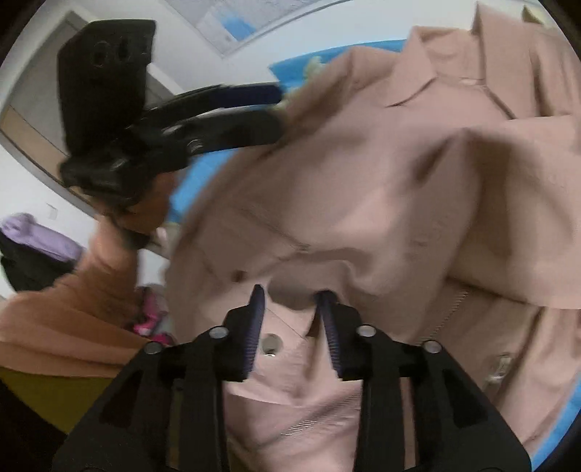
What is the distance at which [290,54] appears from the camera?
367 mm

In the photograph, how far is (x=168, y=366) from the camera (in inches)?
2.38

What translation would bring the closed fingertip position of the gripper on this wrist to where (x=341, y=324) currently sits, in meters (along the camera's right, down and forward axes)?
(0.020, 0.000, -0.043)

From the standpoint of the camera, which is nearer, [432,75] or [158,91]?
[432,75]

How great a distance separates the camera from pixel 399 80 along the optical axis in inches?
7.42

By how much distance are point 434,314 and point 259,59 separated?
24.61 inches

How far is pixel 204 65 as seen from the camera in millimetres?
590

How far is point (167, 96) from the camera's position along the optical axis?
0.923 meters

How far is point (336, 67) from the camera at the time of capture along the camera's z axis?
0.206 m

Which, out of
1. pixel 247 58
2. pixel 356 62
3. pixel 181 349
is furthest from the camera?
pixel 247 58

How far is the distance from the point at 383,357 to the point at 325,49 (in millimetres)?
455

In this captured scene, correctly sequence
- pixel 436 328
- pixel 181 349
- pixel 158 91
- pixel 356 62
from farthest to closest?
pixel 158 91 > pixel 356 62 > pixel 436 328 > pixel 181 349

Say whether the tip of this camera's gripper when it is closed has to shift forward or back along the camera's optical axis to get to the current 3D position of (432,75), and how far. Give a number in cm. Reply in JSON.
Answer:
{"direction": "forward", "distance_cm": 3.2}

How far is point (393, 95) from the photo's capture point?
0.191 meters

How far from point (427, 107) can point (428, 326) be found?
197 millimetres

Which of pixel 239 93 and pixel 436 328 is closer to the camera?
pixel 436 328

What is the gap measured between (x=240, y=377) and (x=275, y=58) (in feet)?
1.898

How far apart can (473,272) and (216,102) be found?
0.219 m

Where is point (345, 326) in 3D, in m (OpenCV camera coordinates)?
(0.022, 0.037, 0.085)

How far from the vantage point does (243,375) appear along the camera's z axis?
0.065 m

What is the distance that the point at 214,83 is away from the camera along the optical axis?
0.703 metres

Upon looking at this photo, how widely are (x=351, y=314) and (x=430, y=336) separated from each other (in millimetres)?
68

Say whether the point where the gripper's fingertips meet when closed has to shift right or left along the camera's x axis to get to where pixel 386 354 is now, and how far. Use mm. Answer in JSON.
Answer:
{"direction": "right", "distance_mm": 31}

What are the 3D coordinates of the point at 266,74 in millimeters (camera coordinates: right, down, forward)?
(-69, -440, 492)

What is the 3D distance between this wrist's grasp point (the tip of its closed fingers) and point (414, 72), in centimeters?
26.8

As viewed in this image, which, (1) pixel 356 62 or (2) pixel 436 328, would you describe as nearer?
(2) pixel 436 328

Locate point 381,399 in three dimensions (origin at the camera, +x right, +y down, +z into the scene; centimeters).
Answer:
(2.5, 4.5, 4.6)
